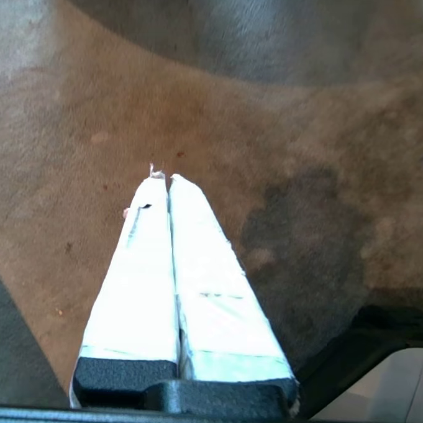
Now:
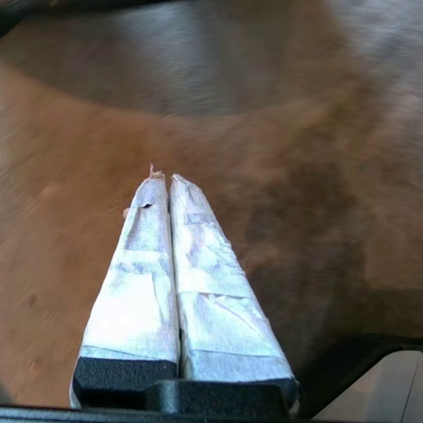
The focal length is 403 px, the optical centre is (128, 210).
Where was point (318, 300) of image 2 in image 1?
[357, 289]
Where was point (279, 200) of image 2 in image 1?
[334, 182]
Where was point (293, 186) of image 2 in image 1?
[351, 169]
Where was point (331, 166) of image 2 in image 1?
[394, 155]
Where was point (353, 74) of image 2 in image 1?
out of view
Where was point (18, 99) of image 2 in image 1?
[81, 39]
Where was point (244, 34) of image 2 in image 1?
[325, 4]
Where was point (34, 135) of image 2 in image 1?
[92, 78]
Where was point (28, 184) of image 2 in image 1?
[80, 129]
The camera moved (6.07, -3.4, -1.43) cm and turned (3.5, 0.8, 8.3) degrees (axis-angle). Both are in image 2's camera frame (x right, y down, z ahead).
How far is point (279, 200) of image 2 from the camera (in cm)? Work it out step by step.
Same point in image 1: (334, 182)
Lens distortion: small
Corrected for the turn = (334, 182) rotated by (-3.5, -0.8, -8.3) degrees = (322, 178)
Disparity in x = 322 - 279 = 43 px
Pixels from centre = 322 - 128 = 194 px
Depth = (focal length × move right - pixels from centre × move ahead) / disparity = (403 × 6.07 - 194 × (-1.43)) / 43 = (2446.21 - (-277.42)) / 43 = 2723.63 / 43 = 63.3 cm
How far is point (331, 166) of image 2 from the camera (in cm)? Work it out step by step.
Same point in image 1: (394, 155)
Lens distortion: small
Corrected for the turn = (394, 155) rotated by (-3.5, -0.8, -8.3) degrees = (375, 144)
Disparity in x = 375 - 331 = 44 px
Pixels from centre = 375 - 128 = 247 px
Depth = (focal length × move right - pixels from centre × move ahead) / disparity = (403 × 6.07 - 247 × (-1.43)) / 44 = (2446.21 - (-353.21)) / 44 = 2799.42 / 44 = 63.6 cm
